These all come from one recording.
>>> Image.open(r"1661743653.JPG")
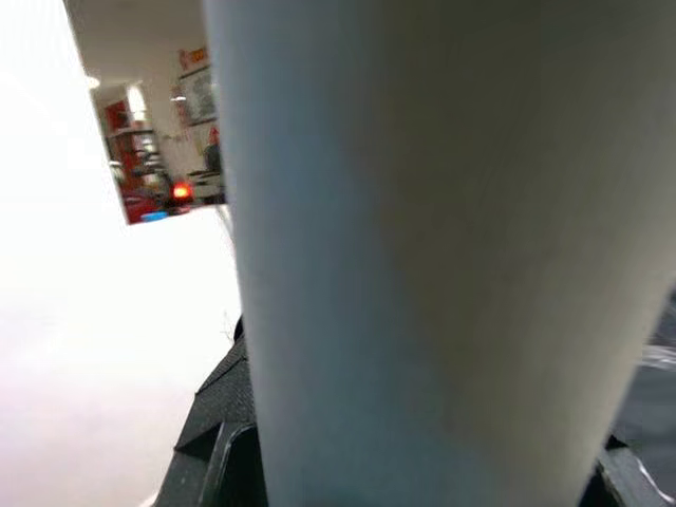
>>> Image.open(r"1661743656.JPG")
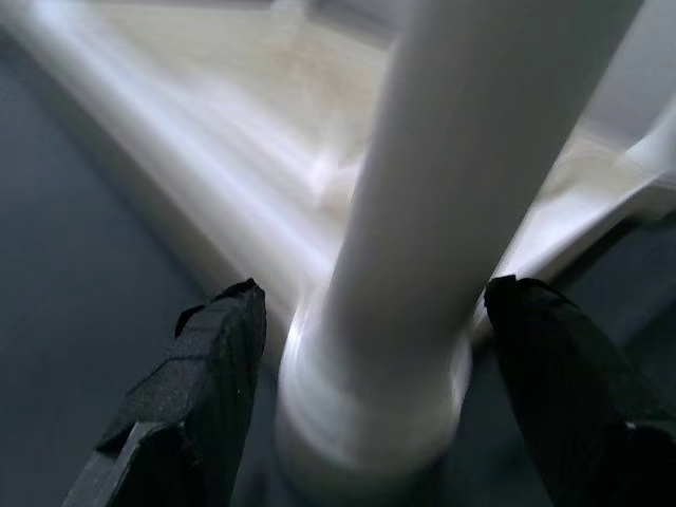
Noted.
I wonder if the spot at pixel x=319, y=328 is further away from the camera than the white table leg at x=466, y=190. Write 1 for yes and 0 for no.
1

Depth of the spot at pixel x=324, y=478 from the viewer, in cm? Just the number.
12

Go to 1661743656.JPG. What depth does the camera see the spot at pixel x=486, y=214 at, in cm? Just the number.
7

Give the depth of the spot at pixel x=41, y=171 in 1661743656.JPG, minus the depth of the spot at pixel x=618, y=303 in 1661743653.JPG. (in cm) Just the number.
19

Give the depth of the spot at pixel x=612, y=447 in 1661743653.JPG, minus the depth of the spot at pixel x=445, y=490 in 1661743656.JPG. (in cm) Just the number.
-6

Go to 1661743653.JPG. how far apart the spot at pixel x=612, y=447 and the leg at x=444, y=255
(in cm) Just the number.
5

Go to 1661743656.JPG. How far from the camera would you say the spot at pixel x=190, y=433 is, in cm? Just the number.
6

